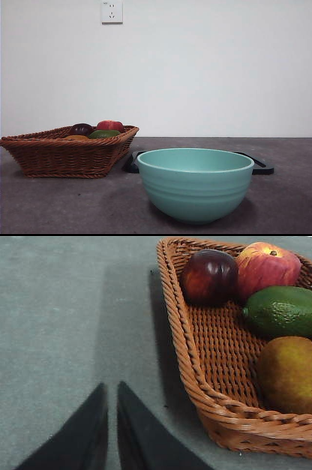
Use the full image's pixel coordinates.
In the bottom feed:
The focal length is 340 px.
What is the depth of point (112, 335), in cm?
34.6
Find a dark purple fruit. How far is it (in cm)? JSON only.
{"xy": [210, 277], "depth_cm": 36.8}
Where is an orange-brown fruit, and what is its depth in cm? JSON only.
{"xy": [301, 375], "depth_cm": 25.0}
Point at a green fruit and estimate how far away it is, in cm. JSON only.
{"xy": [286, 311], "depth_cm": 33.1}
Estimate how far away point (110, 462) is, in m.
0.226
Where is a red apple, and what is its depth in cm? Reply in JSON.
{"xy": [266, 267], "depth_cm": 37.0}
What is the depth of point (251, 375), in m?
0.308
